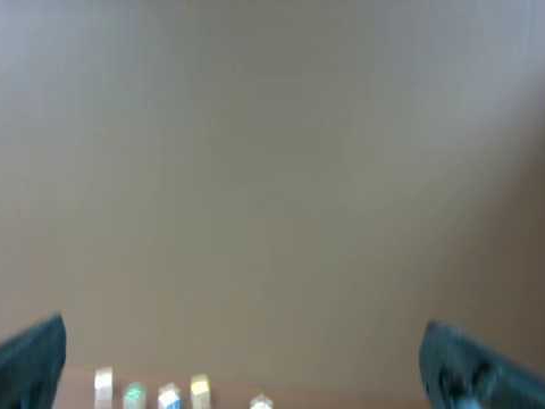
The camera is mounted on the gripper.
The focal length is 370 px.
Report the depth value at the spot at (276,191).
=> 62.6 centimetres
Say how far the spot at (256,189) is from the spot at (103,198).
=> 27.5 centimetres
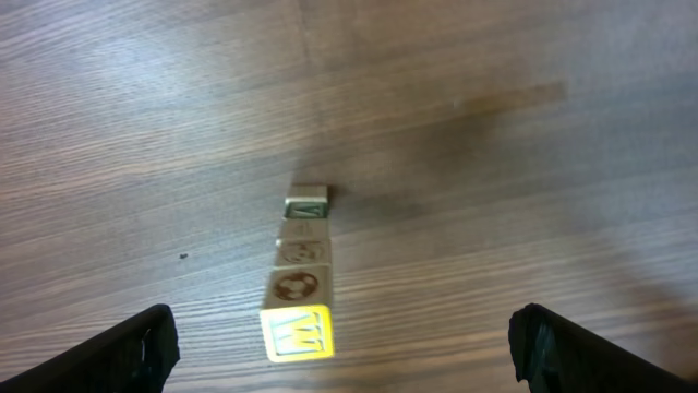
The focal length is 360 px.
Report the depth value at the spot at (250,222).
=> 30.0 centimetres
Say how far the spot at (68,73) is from the spot at (96,350).
=> 27.0 centimetres
